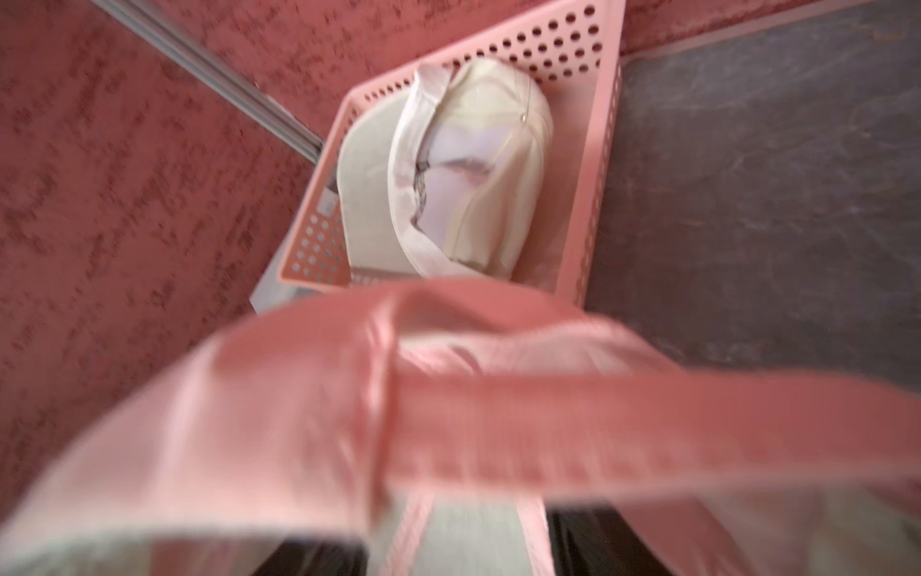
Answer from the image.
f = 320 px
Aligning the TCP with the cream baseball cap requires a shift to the left.
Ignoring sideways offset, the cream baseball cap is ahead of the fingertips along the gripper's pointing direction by 291 mm.
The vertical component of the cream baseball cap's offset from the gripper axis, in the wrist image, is 48 mm up.
